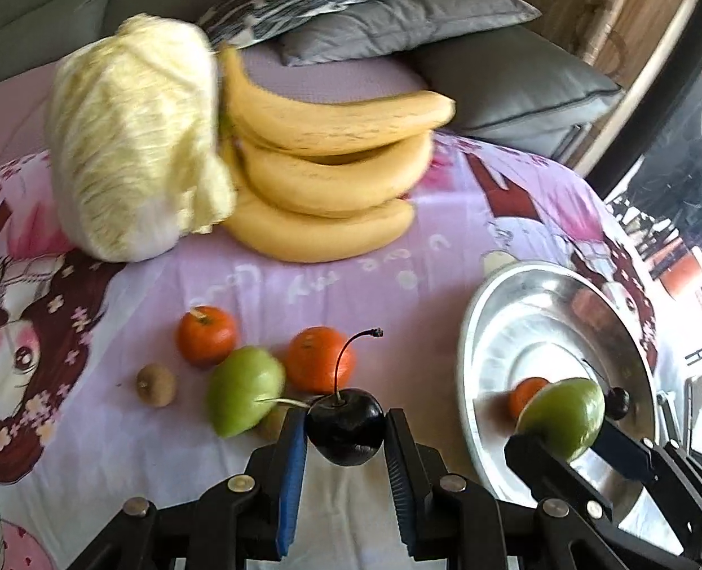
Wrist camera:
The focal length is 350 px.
At what distance from the camera does the small brown fruit at (155,384) appear (centimeters)? Round it. Tell me briefly.
Maybe 17 cm.
Tell me if the green mango at (245,389) is nearer to the camera than 30 cm. True or false?
True.
What's the distance between the plate at (558,304) and the dark cherry at (347,432) (centimeters)? Round it. Tell me briefly.
I'd say 26 cm.
Please report the distance between the lens and the napa cabbage at (135,141). Use centimeters. Round it. Tell me briefly.
Depth: 13 cm.
